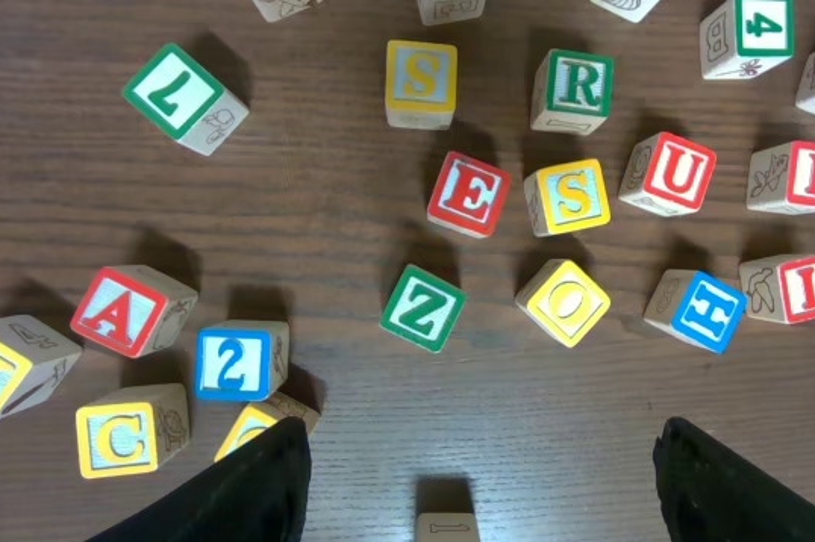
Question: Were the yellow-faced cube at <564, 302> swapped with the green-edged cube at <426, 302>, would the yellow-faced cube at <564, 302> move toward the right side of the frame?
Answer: No.

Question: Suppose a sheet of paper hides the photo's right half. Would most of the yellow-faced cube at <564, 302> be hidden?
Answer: Yes.

